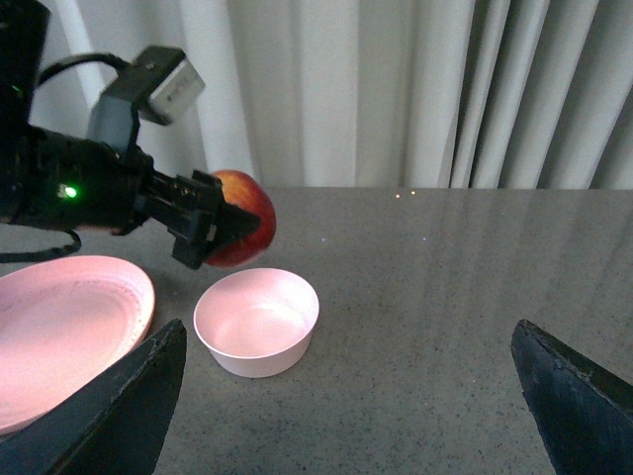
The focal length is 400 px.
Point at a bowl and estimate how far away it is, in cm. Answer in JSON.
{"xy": [255, 316], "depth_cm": 43.5}
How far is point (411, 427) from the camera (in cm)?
32.9
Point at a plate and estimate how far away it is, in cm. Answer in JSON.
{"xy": [75, 314], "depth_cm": 43.8}
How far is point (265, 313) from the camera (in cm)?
43.8
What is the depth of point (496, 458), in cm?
30.6
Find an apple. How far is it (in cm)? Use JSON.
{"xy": [242, 192], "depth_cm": 33.0}
